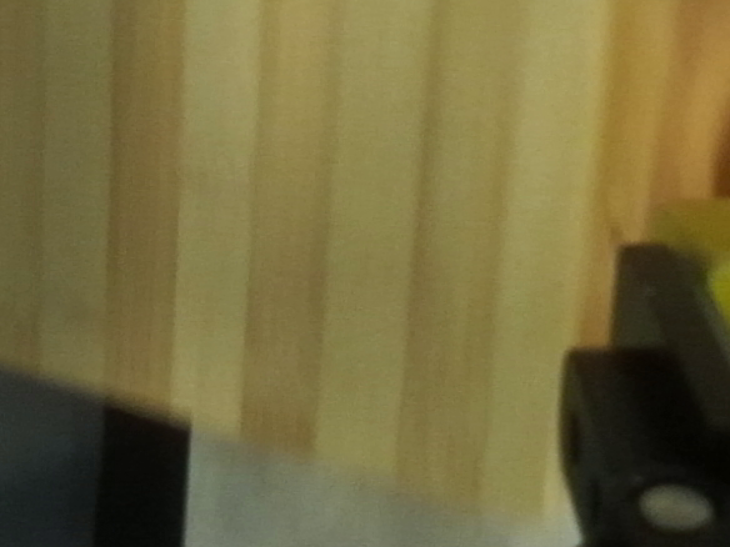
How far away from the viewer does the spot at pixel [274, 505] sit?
About 52.5 cm.
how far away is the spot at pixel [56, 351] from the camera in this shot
It's roughly 35.1 cm from the lens.
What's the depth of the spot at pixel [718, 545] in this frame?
It's 9.8 cm away.
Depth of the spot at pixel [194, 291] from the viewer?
Looks like 32.6 cm.
